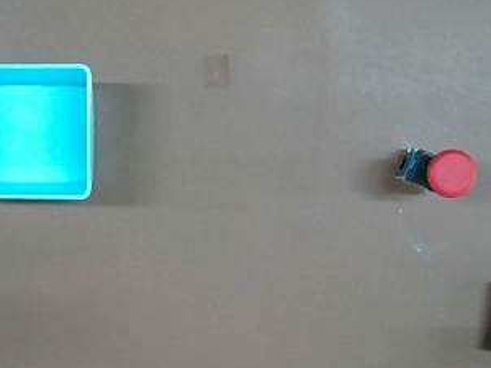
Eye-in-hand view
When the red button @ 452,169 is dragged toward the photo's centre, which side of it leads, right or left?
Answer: Left.
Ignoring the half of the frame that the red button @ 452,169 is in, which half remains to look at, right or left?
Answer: Left.
